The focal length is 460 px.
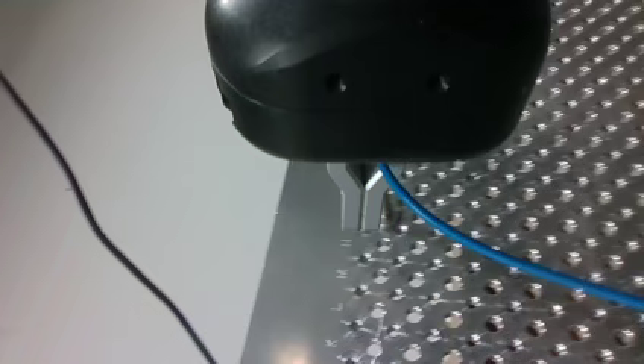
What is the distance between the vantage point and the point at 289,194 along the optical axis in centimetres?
30.6

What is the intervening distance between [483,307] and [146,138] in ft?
0.888

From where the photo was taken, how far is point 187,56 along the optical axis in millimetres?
403

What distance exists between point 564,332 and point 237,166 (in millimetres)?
225

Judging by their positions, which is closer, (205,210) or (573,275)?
(573,275)

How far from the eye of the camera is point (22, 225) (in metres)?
0.338

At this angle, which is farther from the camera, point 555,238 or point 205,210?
point 205,210

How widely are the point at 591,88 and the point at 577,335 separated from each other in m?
0.165

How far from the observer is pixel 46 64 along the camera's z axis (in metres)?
0.433

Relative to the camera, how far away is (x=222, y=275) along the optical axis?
0.285 meters

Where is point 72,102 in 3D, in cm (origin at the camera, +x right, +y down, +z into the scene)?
(-21.9, -8.1, 39.7)

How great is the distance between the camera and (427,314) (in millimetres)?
249

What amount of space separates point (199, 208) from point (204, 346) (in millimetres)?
94

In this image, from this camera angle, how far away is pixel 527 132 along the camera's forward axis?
0.971 ft

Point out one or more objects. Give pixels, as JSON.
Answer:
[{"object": "blue cable", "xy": [486, 254]}, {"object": "forked metal clip", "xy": [357, 203]}]

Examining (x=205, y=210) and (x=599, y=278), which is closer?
(x=599, y=278)

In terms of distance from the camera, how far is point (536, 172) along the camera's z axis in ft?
0.919

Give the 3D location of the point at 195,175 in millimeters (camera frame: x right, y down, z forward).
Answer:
(-95, -15, 331)
